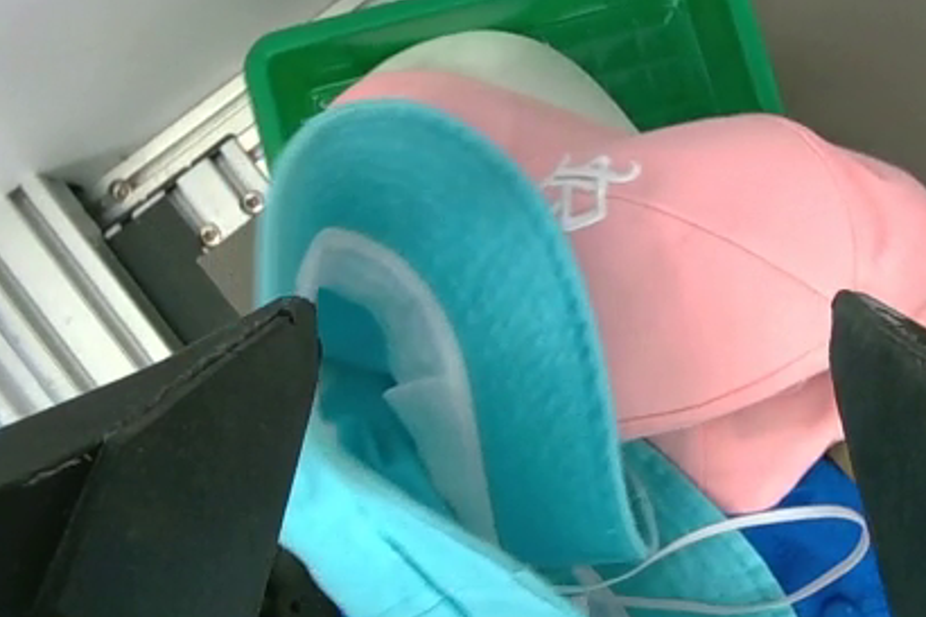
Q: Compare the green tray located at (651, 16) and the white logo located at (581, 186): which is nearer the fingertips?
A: the white logo
